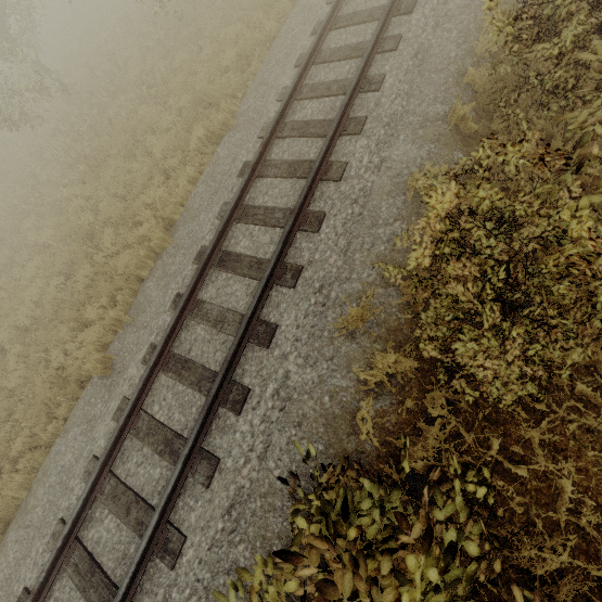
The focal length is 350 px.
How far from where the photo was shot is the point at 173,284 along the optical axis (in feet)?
23.2

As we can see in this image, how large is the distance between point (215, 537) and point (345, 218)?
4.98m

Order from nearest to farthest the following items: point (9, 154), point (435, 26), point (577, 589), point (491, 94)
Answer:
1. point (577, 589)
2. point (491, 94)
3. point (435, 26)
4. point (9, 154)

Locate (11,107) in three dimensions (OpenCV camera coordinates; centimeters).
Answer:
(-947, -635, 1179)

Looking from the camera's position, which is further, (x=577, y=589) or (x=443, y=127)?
(x=443, y=127)

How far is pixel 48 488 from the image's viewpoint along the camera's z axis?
21.9 ft

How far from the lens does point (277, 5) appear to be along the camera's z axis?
9613 millimetres

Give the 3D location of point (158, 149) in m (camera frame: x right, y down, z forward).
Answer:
(-3.86, -4.16, 9.65)

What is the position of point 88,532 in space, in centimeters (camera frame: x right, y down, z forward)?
(-330, 360, 566)

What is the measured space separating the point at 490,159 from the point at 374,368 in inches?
144

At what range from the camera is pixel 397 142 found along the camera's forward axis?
5.94 meters

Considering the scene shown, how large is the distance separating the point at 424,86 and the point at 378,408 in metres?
5.70

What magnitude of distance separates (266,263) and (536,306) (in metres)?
4.40

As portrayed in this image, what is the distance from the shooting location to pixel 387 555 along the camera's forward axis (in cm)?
191

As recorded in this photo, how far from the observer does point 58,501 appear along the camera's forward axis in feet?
20.7

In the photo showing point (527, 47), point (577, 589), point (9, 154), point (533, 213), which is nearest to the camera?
point (533, 213)

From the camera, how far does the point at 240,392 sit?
5.26 meters

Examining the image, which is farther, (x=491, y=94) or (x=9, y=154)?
(x=9, y=154)

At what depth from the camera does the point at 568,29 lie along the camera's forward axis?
135 inches

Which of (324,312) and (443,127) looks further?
(443,127)

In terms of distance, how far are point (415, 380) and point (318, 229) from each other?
111 inches

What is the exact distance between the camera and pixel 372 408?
468 cm

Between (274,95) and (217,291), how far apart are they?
4888mm
